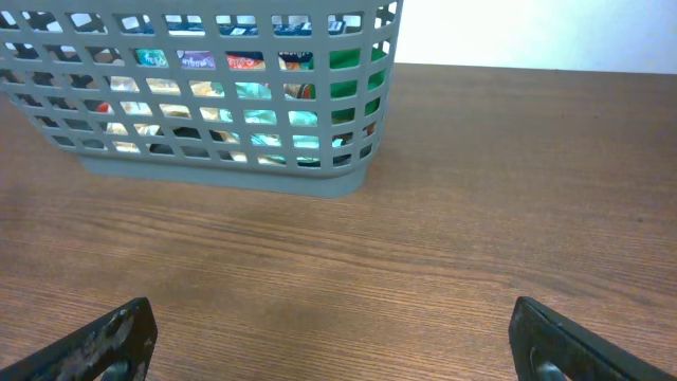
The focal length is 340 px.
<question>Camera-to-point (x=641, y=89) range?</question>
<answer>48.6 cm</answer>
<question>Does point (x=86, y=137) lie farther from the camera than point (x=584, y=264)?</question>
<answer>yes</answer>
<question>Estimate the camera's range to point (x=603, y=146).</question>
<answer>38.8 cm</answer>
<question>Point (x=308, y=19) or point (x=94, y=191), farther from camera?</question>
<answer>point (x=94, y=191)</answer>
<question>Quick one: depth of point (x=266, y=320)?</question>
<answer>24.7 cm</answer>
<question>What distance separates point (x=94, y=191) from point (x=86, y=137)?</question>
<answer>6.7 cm</answer>
